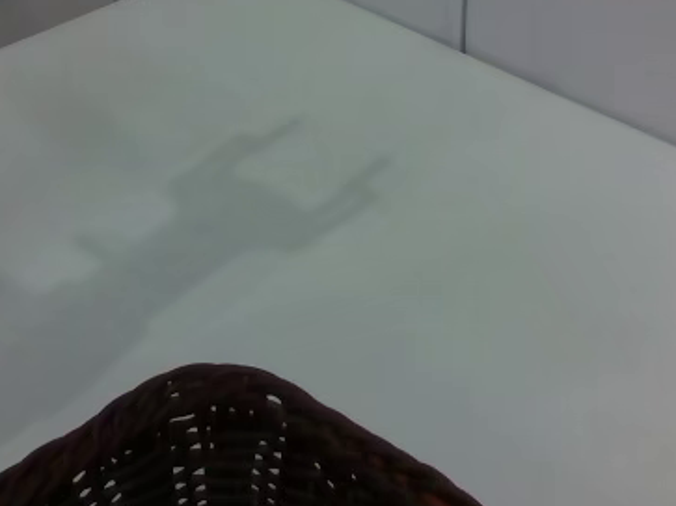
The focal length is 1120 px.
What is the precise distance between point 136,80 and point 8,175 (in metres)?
0.112

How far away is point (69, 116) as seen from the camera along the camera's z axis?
0.640 metres

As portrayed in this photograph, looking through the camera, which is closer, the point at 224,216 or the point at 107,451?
the point at 107,451

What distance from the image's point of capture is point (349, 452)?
0.338 m

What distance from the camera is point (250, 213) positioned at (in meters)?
0.564

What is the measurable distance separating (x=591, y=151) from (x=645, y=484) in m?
0.220

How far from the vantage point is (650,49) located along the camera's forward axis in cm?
57.7

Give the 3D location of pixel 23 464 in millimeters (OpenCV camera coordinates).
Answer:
(-93, 63, 335)

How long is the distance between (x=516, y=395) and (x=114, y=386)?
0.166 m

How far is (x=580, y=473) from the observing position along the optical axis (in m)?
0.432

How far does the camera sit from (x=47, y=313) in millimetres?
508

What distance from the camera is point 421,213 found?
1.836ft

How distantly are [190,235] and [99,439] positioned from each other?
223 mm

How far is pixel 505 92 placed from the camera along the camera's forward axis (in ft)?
2.118

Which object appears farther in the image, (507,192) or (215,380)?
(507,192)

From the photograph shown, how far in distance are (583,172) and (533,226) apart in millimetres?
53

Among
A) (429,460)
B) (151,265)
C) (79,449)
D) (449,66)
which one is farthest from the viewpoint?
(449,66)

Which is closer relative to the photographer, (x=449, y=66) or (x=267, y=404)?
(x=267, y=404)

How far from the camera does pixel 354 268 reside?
1.731ft

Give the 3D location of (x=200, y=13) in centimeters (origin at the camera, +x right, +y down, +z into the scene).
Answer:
(-9.1, -15.8, 73.4)

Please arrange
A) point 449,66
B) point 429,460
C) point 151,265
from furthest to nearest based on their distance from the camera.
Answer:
1. point 449,66
2. point 151,265
3. point 429,460

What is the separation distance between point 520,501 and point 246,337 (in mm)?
139

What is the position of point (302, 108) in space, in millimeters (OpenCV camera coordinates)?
(-20, -82, 640)
